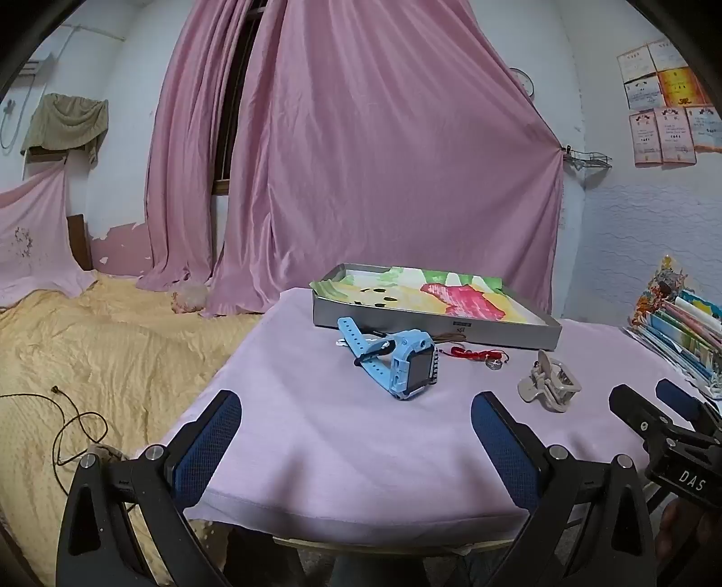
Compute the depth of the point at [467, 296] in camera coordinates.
around 505 mm
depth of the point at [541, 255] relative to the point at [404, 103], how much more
around 165 mm
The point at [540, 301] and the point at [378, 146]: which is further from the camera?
the point at [540, 301]
